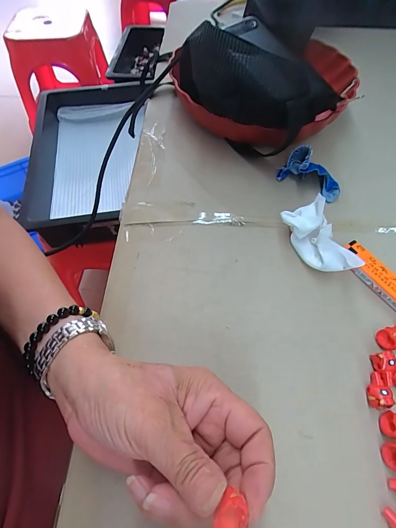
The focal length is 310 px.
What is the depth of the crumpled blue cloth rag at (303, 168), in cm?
34.5
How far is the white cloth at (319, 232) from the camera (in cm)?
28.7
